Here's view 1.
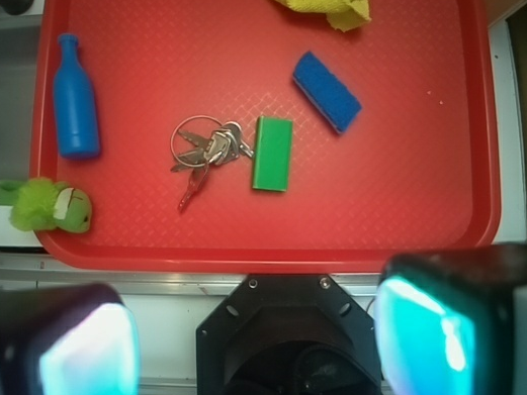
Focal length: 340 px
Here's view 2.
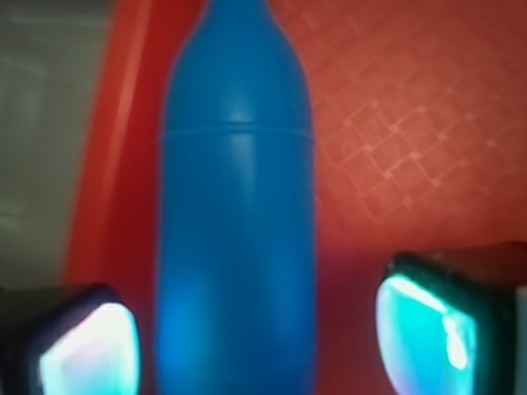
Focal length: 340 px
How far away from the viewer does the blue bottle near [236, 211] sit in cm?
6.9 cm
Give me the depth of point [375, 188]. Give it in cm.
9.2 cm
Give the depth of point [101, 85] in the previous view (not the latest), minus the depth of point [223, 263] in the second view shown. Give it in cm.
23.5 cm
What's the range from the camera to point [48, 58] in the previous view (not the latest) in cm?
28.6 cm
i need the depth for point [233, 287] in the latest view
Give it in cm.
6.8 cm
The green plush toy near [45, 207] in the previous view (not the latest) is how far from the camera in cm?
26.2 cm
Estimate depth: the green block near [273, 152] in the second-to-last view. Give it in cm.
29.5 cm
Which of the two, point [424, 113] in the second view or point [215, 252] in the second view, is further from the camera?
point [424, 113] in the second view
